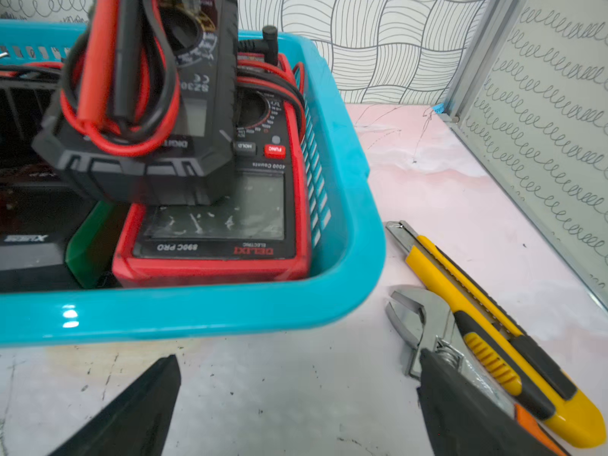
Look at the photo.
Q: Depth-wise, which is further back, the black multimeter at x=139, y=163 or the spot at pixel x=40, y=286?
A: spot at pixel x=40, y=286
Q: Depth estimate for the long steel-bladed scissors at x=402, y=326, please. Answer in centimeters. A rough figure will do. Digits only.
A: Not found
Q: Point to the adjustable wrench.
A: x=438, y=322
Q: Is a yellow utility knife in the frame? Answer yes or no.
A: Yes
